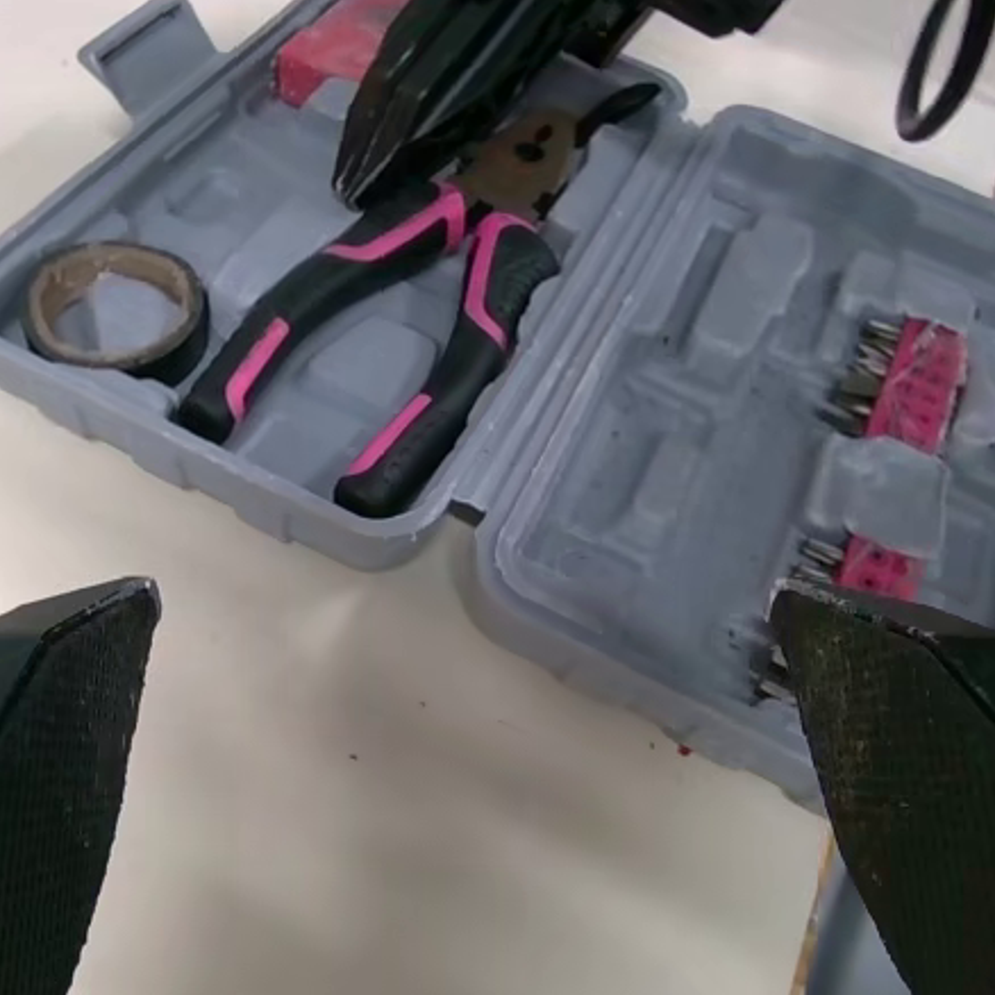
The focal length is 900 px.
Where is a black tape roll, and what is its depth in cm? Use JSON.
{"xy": [67, 278], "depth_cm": 21.5}
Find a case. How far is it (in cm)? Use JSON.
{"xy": [646, 471], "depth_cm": 20.5}
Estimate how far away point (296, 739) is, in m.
0.17
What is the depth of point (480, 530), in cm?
18.1
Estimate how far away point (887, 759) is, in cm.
8.0
